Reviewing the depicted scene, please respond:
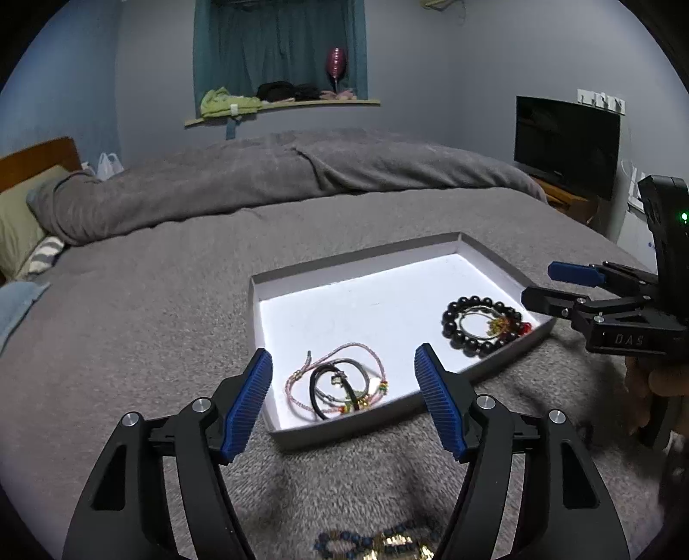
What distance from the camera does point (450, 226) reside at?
0.45 meters

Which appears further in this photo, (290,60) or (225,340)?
(290,60)

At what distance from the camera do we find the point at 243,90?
1938 millimetres

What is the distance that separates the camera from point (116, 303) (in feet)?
1.01

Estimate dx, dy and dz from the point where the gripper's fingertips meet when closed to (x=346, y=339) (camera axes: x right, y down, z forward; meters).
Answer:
(0.002, 0.017, 0.117)

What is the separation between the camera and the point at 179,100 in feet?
4.62

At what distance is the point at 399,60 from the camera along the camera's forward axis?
1.66 meters

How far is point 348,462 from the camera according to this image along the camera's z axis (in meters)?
0.15

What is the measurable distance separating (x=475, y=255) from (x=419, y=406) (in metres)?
0.24

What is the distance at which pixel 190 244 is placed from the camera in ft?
1.51

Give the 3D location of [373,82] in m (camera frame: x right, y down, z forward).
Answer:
(0.248, -1.717, 1.764)

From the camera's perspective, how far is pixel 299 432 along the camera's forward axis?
14.3 cm

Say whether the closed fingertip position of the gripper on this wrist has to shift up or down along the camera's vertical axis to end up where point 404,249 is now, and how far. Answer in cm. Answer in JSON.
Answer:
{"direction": "up", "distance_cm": 8.0}

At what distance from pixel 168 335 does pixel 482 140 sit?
234.2 centimetres

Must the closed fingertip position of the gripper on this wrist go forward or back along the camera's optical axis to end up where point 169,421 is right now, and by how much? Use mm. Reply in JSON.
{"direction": "back", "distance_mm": 64}

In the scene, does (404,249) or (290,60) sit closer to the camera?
(404,249)

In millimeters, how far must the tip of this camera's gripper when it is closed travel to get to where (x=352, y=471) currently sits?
89

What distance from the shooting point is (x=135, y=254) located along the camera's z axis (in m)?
0.45

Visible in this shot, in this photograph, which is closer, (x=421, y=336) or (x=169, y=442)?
(x=169, y=442)

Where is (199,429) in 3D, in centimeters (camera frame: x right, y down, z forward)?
(-4.3, 4.3, 6.2)

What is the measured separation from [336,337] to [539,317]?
229 mm

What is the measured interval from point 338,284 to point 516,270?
22.1 cm

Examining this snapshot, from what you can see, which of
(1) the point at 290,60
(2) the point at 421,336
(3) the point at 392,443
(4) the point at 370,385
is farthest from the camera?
(1) the point at 290,60

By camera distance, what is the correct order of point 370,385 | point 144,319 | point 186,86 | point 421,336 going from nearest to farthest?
point 370,385
point 421,336
point 144,319
point 186,86

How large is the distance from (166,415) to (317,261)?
22.9 centimetres

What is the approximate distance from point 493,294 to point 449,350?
4.53 inches

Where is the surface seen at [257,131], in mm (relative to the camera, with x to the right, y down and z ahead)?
(-699, -1226, 1795)
